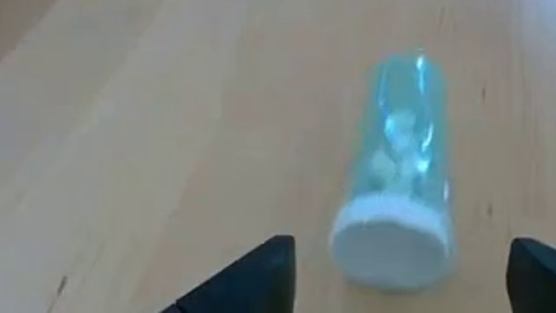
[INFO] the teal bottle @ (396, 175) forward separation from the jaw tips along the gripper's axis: 2.4 centimetres.
